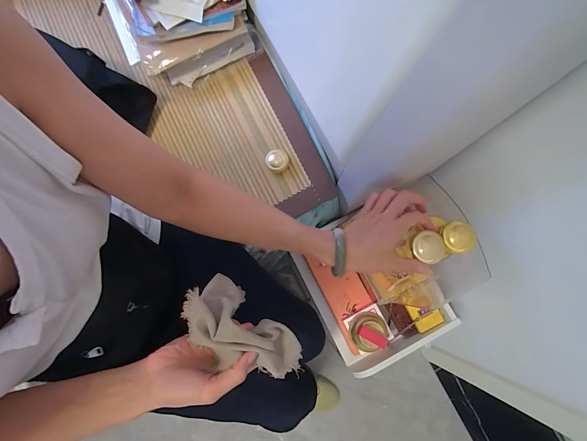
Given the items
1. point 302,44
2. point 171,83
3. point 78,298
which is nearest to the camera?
point 78,298

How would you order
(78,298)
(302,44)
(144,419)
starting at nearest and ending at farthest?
(78,298), (302,44), (144,419)

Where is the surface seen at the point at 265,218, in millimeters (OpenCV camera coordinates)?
(-36, -2, 379)

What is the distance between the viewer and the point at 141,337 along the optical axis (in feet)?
1.369

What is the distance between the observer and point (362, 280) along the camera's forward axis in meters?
0.682

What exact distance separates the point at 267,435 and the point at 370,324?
62.9cm

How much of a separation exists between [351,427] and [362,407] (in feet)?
0.225

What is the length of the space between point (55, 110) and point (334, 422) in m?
1.092

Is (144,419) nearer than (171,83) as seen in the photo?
No

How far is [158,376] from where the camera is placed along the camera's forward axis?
1.007 ft

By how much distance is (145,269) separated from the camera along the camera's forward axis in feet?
1.479

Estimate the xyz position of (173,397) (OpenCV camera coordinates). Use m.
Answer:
(-0.120, 0.176, 0.294)

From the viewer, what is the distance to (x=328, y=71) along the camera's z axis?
75.7cm

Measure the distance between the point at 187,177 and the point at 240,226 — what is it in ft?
0.284

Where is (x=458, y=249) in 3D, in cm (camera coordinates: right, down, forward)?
(23.0, 4.1, 41.3)

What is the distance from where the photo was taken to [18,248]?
21.5 centimetres

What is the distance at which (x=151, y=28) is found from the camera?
1.841 ft

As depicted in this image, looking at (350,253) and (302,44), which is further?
(302,44)

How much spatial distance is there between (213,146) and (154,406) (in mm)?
494

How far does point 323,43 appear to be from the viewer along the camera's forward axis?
2.309 ft

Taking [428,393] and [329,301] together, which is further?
[428,393]

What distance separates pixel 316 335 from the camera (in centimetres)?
57.8

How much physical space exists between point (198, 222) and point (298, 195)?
10.60 inches
